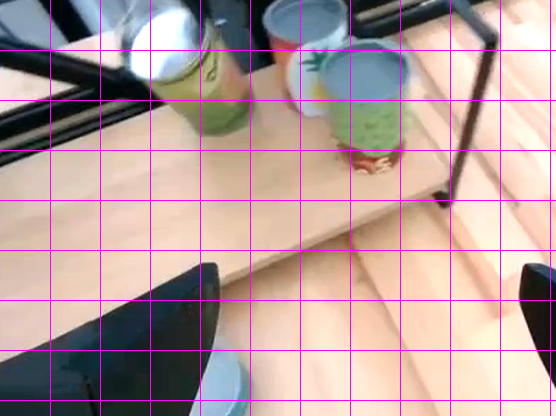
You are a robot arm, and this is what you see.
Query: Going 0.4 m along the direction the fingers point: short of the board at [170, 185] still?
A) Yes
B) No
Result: B) No
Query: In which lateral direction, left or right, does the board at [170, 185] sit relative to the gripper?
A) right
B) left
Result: B) left
